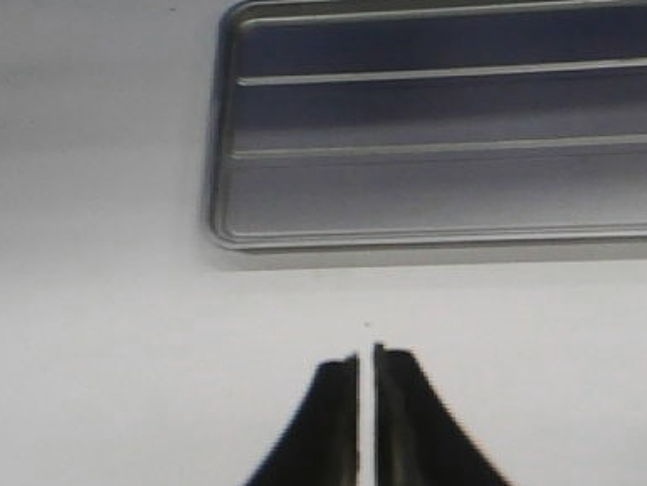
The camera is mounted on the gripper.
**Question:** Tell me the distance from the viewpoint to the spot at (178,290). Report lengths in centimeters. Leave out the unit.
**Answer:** 35.8

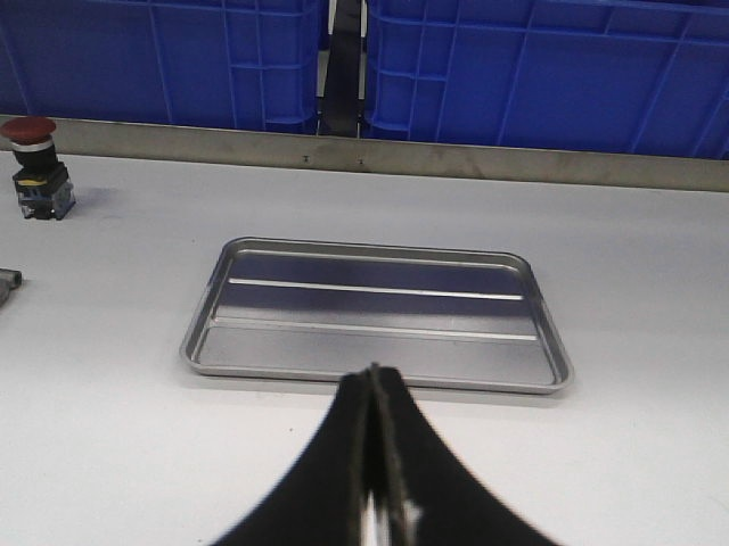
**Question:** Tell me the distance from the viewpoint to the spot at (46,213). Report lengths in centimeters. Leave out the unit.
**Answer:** 46.5

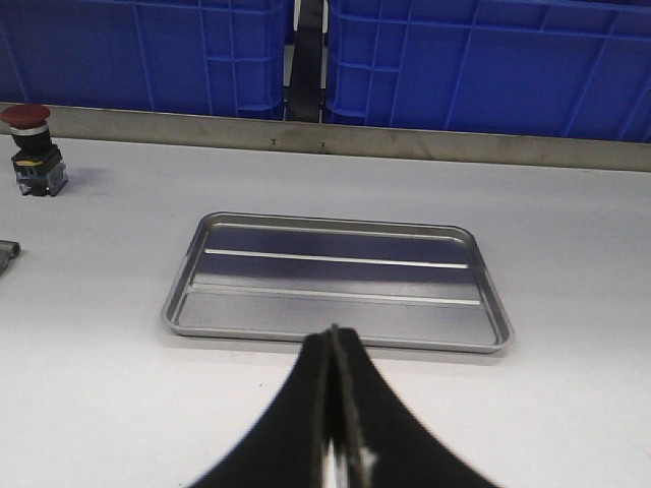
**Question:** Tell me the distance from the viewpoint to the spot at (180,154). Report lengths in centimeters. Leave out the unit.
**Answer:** 56.0

